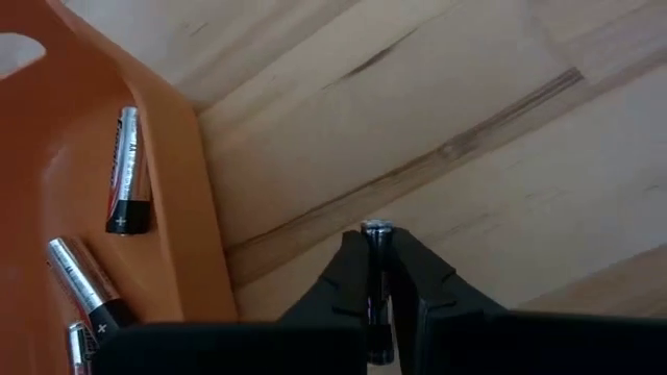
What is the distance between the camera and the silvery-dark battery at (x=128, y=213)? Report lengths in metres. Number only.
0.127
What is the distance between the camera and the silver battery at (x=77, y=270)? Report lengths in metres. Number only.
0.134
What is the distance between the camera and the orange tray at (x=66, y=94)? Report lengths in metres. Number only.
0.136
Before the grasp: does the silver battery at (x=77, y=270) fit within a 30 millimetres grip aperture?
Yes
